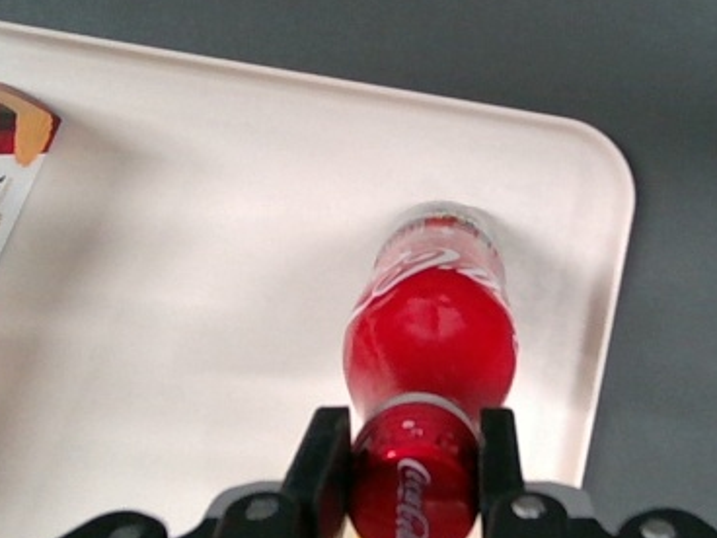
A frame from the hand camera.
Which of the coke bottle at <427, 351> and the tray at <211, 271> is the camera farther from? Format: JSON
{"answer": "tray"}
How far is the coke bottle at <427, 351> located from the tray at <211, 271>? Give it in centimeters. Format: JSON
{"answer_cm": 19.2}
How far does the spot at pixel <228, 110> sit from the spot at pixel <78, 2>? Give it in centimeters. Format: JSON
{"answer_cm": 8.6}
